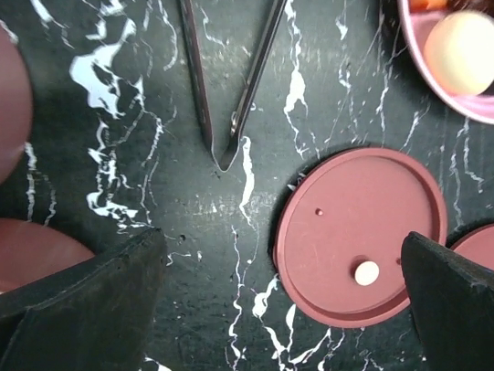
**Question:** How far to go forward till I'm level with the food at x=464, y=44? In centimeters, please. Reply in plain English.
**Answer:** Projected onto the approach axis, the distance from the fingertips to the food at x=464, y=44 comes to 15.5 centimeters.

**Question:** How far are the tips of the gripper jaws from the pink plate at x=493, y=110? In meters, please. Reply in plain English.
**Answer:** Measured from the fingertips, the pink plate at x=493, y=110 is 0.239 meters away.

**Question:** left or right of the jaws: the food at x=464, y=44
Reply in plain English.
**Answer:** With respect to the fingers, the food at x=464, y=44 is located on the right.

